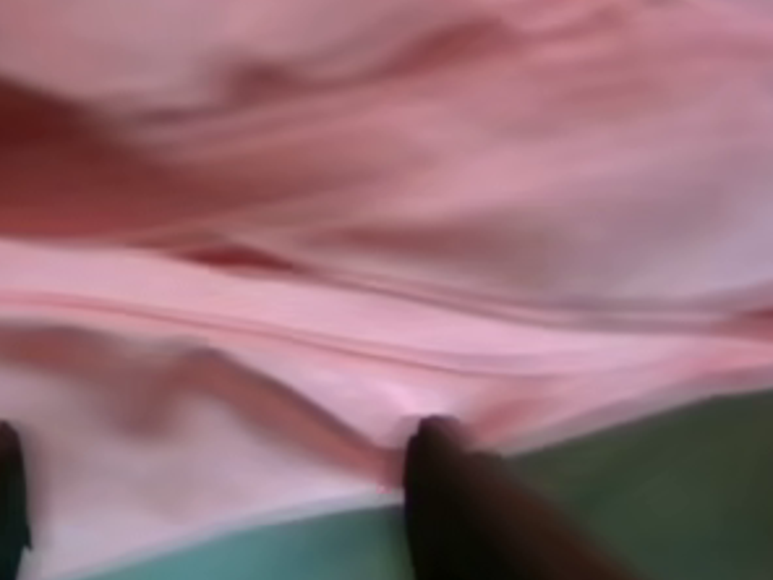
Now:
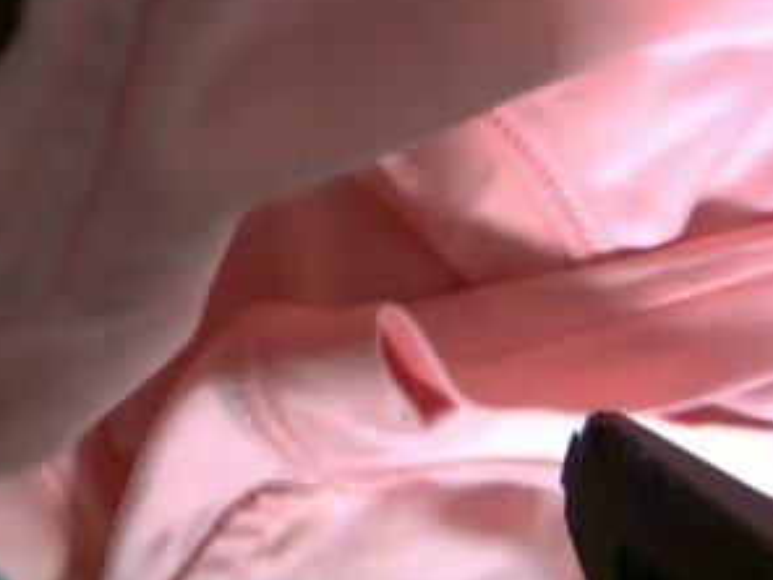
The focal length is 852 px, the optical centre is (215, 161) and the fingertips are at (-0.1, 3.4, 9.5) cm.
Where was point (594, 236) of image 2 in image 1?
[126, 94]
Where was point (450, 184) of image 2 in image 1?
out of view
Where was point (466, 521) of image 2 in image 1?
[28, 353]
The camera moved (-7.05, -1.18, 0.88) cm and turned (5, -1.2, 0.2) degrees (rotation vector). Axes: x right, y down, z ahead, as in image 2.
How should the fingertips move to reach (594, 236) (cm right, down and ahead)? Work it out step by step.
In image 1: (126, 94)
Lens distortion: small
With the camera's turn undone = (126, 94) rotated by (-5, 1.2, -0.2) degrees = (144, 169)
Disparity in x = 144 - 594 = -450 px
Pixels from centre = 144 - 215 = -71 px
Depth = (focal length * move right - pixels from centre * move ahead) / disparity = (852 * (-7.05) - (-71) * 0.88) / (-450) = (-6006.6 - (-62.48)) / (-450) = -5944.12 / (-450) = 13.2 cm
Right of the camera = (x - centre x) * depth / focal length = (594 - 215) * 13.2 / 852 = 5.9 cm
Down from the camera = (y - centre y) * depth / focal length = (236 - 161) * 13.2 / 852 = 1.2 cm
Offset = (right, down, depth) - fingertips = (5.9, 1.2, 13.2) - (-0.1, 3.4, 9.5) = (6.0, -2.2, 3.7) cm
Is that point where the fingertips would close? no
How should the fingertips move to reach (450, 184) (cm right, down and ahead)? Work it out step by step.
In image 1: out of view, so can't triangulate
Depth ~ 11.6 cm
Right of the camera = (x - centre x) * depth / focal length = (450 - 215) * 11.6 / 852 = 3.2 cm
Down from the camera = (y - centre y) * depth / focal length = (184 - 161) * 11.6 / 852 = 0.3 cm
Offset = (right, down, depth) - fingertips = (3.2, 0.3, 11.6) - (-0.1, 3.4, 9.5) = (3.3, -3.1, 2.1) cm
Is that point where the fingertips would close? no
